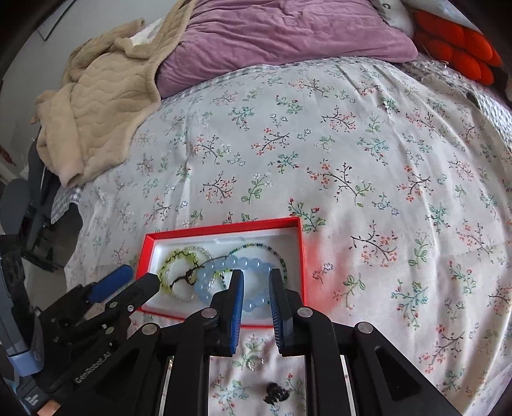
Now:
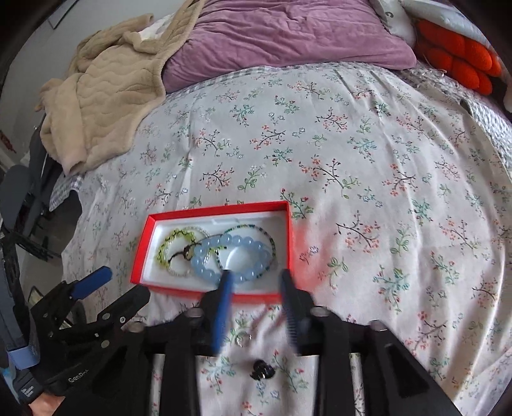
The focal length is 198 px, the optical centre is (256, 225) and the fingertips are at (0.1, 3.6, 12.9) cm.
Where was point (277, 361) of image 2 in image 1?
[291, 384]
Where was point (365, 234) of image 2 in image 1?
[382, 246]
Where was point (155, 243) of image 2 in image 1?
[155, 264]
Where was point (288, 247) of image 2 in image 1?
[301, 266]
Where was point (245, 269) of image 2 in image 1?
[255, 295]
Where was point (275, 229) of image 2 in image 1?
[285, 248]
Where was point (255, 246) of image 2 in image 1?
[264, 269]
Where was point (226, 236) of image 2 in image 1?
[232, 258]
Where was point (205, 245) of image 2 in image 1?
[209, 268]
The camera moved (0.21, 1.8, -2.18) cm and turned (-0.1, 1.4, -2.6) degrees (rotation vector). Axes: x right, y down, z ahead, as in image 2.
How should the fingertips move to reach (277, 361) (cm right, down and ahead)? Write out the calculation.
In image 1: (291, 384)
Lens distortion: too large to triangulate
Estimated depth ≈ 17.0 cm
Right of the camera ≈ 2.2 cm
Down from the camera ≈ 14.2 cm
From the fingertips = (right, down, depth) − fingertips = (2.2, 14.2, 17.0) − (0.1, 3.6, 12.9) = (2.1, 10.6, 4.1) cm
Between the fingers? no
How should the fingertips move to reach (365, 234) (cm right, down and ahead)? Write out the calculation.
In image 1: (382, 246)
Lens distortion: too large to triangulate
Estimated depth ≈ 20.3 cm
Right of the camera ≈ 12.6 cm
Down from the camera ≈ 1.0 cm
From the fingertips = (right, down, depth) − fingertips = (12.6, 1.0, 20.3) − (0.1, 3.6, 12.9) = (12.5, -2.6, 7.4) cm
Between the fingers? no
